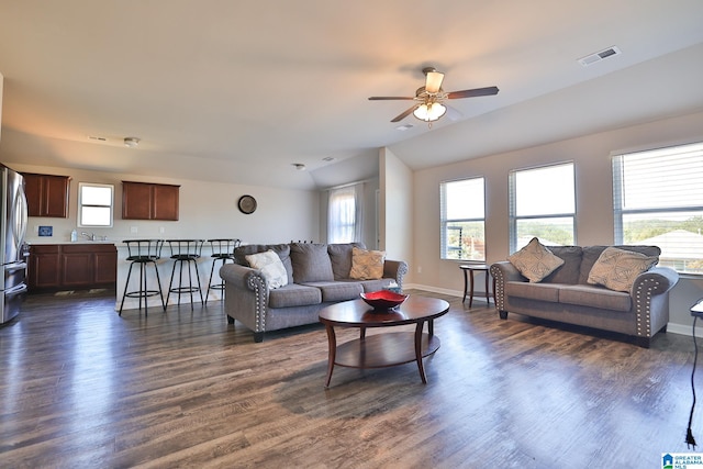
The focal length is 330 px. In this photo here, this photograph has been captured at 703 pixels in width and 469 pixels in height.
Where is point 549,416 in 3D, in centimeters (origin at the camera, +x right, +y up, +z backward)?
(116, -107, -195)

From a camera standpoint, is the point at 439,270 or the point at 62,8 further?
the point at 439,270

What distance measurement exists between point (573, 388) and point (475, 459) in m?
1.20

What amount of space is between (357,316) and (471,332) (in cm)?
182

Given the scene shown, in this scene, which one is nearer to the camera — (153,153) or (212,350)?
(212,350)

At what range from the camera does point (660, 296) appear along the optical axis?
3332mm

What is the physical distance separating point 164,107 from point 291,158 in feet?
10.0

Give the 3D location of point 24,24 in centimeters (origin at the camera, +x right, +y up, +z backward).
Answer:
(-247, 159, -252)

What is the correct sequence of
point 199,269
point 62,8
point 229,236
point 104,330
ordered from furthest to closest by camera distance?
point 229,236
point 199,269
point 104,330
point 62,8

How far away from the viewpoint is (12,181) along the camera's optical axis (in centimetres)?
398

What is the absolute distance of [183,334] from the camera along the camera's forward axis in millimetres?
3586

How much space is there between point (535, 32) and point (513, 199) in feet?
9.71

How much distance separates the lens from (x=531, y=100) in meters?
4.16

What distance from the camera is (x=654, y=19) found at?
99.7 inches

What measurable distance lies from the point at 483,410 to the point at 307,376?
4.10ft

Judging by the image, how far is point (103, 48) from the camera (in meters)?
2.85

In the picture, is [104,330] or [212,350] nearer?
[212,350]

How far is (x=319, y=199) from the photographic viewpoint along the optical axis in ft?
30.6

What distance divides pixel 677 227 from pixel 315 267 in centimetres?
420

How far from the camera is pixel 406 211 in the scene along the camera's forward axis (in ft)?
21.4

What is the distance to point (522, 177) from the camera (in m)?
5.13

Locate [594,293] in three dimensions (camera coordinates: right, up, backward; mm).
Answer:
(2512, -612, -3438)

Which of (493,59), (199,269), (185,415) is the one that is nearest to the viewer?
(185,415)
